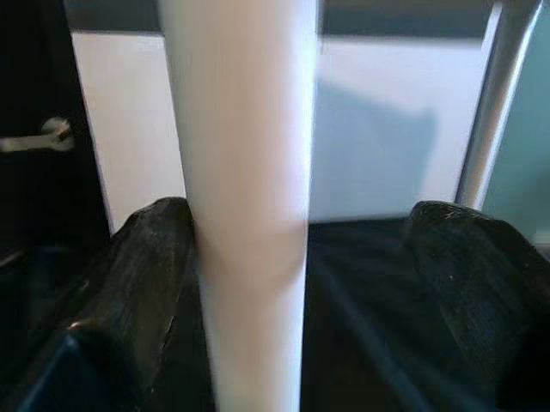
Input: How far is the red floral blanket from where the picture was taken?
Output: No red floral blanket in view, so I can't say.
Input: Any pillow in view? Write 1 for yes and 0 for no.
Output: 0
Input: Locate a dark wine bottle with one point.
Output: I don't see a dark wine bottle.
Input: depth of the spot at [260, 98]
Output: 7.4 cm.
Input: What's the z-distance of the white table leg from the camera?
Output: 8.3 cm.
